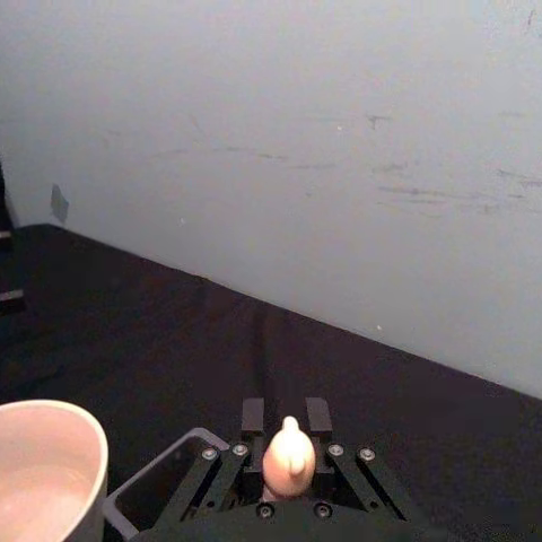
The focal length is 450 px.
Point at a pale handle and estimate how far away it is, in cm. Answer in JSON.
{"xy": [289, 457], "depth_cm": 12.9}
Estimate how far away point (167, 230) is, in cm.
62.7
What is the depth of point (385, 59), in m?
0.355
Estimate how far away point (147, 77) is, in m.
0.533
